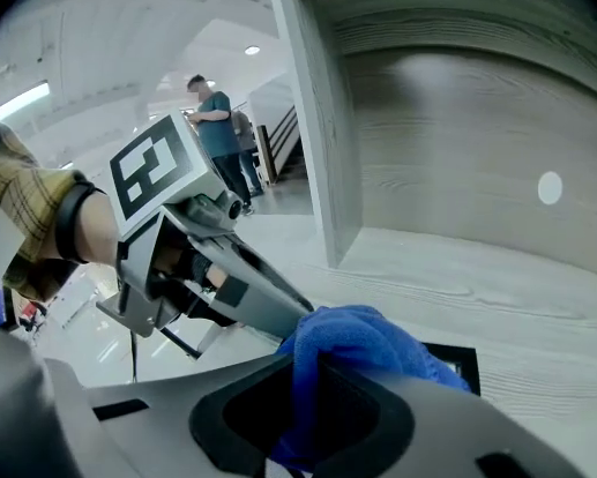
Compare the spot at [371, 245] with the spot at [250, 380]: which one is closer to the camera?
spot at [250, 380]
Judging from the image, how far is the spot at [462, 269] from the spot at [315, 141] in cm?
22.7
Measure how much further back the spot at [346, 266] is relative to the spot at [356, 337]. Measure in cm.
13.3
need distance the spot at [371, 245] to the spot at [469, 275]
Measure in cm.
14.0
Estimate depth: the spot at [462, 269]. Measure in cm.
16.5
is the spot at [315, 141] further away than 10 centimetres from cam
Yes.
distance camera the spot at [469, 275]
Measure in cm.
15.3
